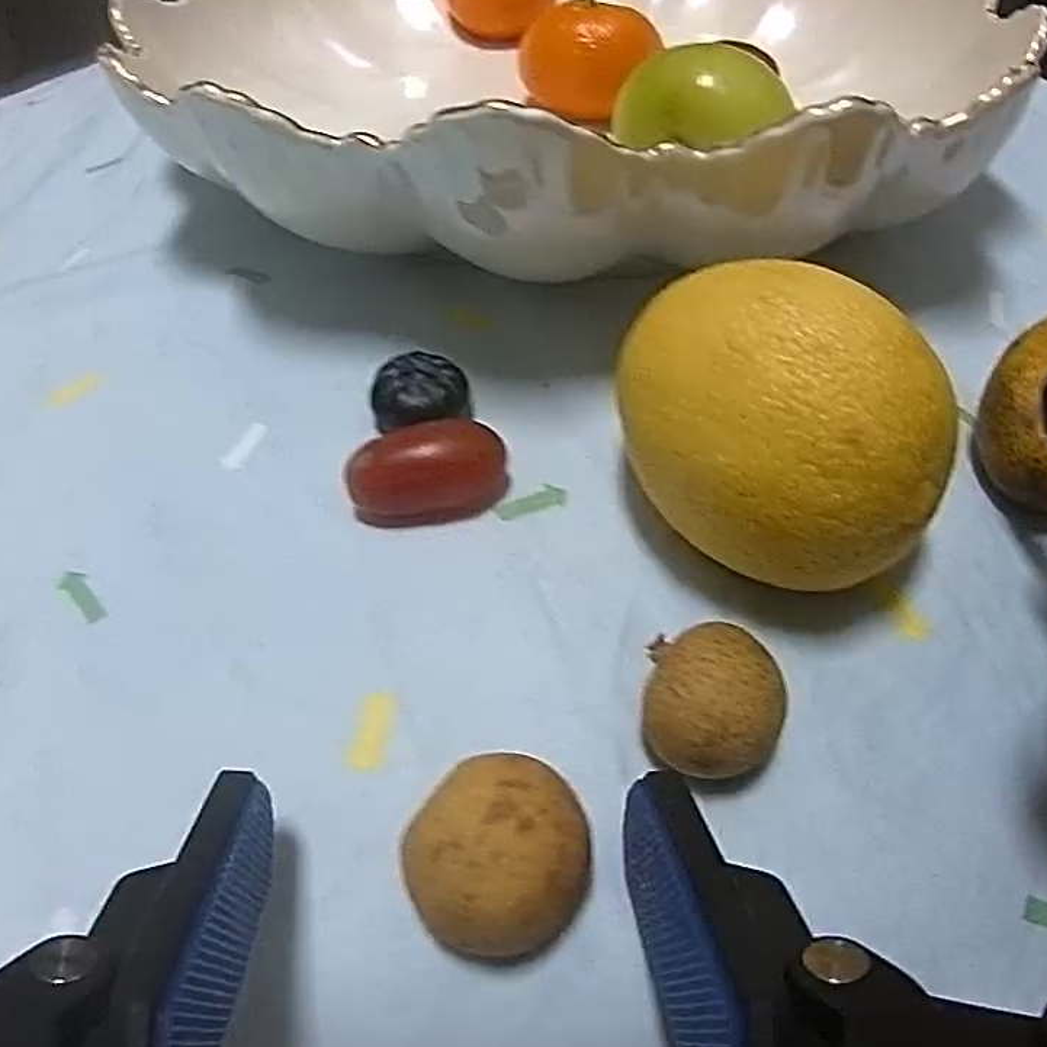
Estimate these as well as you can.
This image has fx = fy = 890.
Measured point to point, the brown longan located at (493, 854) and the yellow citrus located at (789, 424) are 2.8 inches apart.
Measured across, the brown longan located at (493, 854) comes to 1.0 inches.
